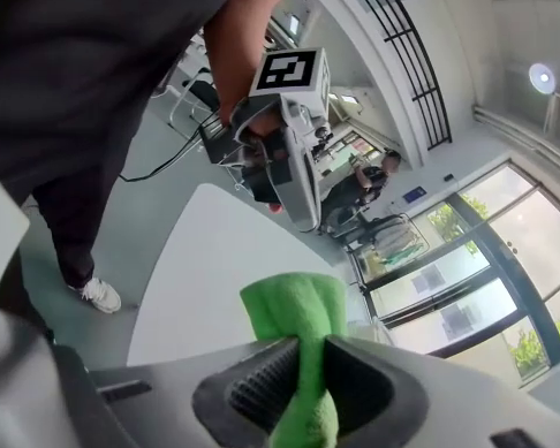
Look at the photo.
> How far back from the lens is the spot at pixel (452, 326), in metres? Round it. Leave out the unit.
1.50
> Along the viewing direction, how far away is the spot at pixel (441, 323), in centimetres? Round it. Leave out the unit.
165
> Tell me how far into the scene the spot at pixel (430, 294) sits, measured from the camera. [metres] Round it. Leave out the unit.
2.03
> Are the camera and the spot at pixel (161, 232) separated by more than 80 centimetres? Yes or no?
yes
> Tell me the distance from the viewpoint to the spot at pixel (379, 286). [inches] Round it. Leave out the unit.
110
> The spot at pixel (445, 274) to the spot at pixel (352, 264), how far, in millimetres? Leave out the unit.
1881
